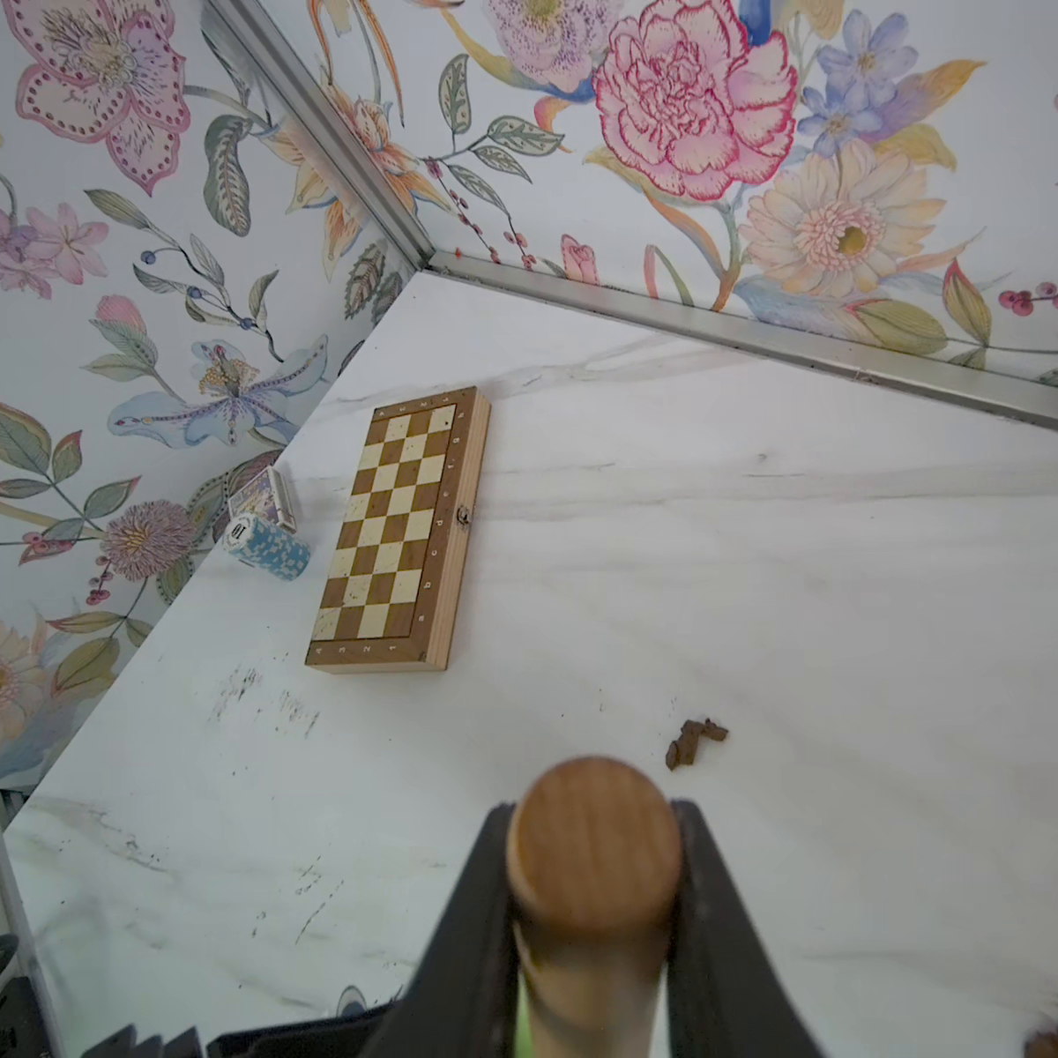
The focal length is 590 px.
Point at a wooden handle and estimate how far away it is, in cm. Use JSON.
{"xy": [592, 839], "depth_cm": 7.1}
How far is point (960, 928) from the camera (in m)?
0.28
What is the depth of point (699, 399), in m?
0.48
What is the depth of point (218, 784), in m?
0.50
